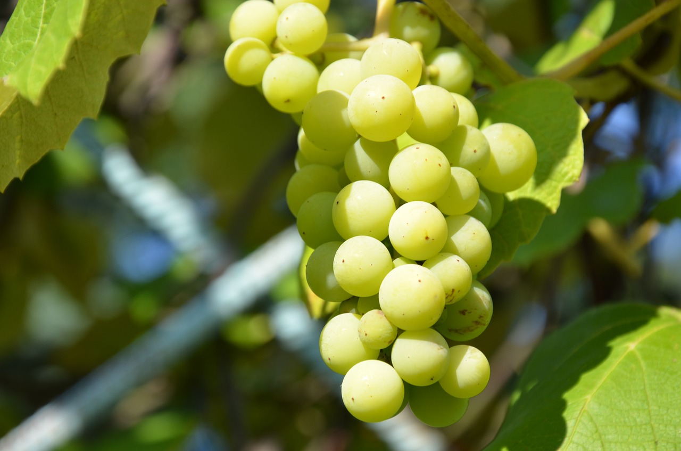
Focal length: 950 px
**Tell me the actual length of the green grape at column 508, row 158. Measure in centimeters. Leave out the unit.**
1.7

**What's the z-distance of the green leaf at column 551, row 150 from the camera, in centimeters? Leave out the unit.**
25.1

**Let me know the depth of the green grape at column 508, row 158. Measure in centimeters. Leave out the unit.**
23.1

